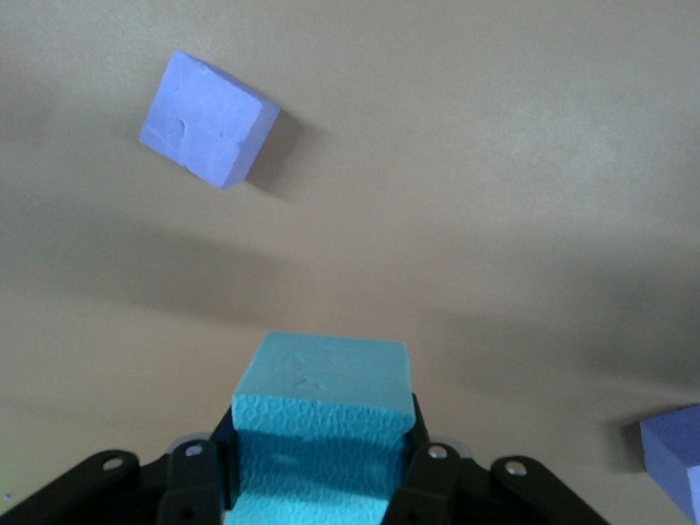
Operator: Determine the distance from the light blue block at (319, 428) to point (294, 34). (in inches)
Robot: 10.5 inches
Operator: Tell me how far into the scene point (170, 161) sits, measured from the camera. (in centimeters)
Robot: 31.6 centimeters
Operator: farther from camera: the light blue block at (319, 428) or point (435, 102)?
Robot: Point (435, 102)
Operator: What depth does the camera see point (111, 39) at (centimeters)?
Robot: 29.2 centimeters
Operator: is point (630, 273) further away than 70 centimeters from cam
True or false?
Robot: False
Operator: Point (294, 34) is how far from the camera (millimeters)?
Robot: 290 millimeters
